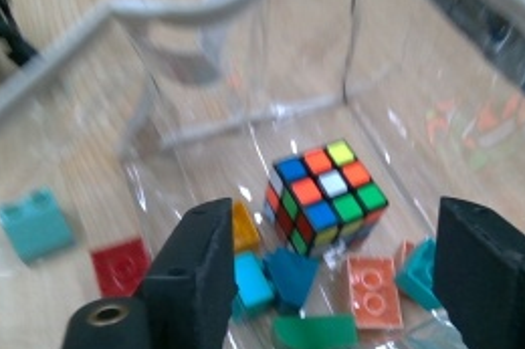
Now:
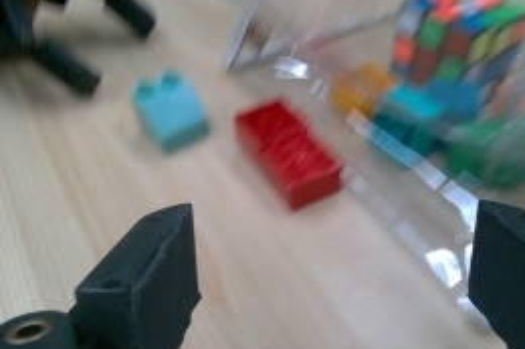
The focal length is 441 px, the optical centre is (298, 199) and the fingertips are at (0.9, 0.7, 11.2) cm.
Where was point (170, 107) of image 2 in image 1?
[35, 226]
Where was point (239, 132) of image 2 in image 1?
[95, 265]
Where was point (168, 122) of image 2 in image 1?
[31, 239]
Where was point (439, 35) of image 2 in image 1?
[294, 211]
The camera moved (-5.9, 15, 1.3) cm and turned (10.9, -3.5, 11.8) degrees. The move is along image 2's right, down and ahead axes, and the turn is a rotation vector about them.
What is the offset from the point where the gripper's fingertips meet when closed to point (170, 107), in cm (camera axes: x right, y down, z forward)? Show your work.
In image 1: (35, 226)
Lens distortion: small
Corrected for the turn = (35, 226) rotated by (-10.9, 3.5, -11.8) degrees = (80, 361)
Shift in y = 361 − 107 = 254 px
Pixels from centre = 361 − 199 = 162 px
Depth = (focal length × move down − pixels from centre × move ahead) ÷ shift = (441 × 15 − 162 × 1.3) ÷ 254 = (6615 − 210.6) ÷ 254 = 6404.4 ÷ 254 = 25.2 cm
Right of the camera = (x − centre x) × depth ÷ focal length = (170 − 298) × 25.2 ÷ 441 = -7.3 cm
Down from the camera = (y − centre y) × depth ÷ focal length = (107 − 199) × 25.2 ÷ 441 = -5.3 cm
From the fingertips = (right, down, depth) − fingertips = (-7.3, -5.3, 25.2) − (0.9, 0.7, 11.2) = (-8.2, -6.0, 14.0) cm
Between the fingers? no
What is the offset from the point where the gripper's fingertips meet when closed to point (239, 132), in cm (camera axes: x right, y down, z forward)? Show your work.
In image 1: (95, 265)
Lens distortion: small
Corrected for the turn = (95, 265) rotated by (-10.9, 3.5, -11.8) degrees = (143, 391)
Shift in y = 391 − 132 = 259 px
Pixels from centre = 391 − 199 = 192 px
Depth = (focal length × move down − pixels from centre × move ahead) ÷ shift = (441 × 15 − 192 × 1.3) ÷ 259 = (6615 − 249.6) ÷ 259 = 6365.4 ÷ 259 = 24.6 cm
Right of the camera = (x − centre x) × depth ÷ focal length = (239 − 298) × 24.6 ÷ 441 = -3.3 cm
Down from the camera = (y − centre y) × depth ÷ focal length = (132 − 199) × 24.6 ÷ 441 = -3.7 cm
From the fingertips = (right, down, depth) − fingertips = (-3.3, -3.7, 24.6) − (0.9, 0.7, 11.2) = (-4.2, -4.4, 13.4) cm
Between the fingers? no
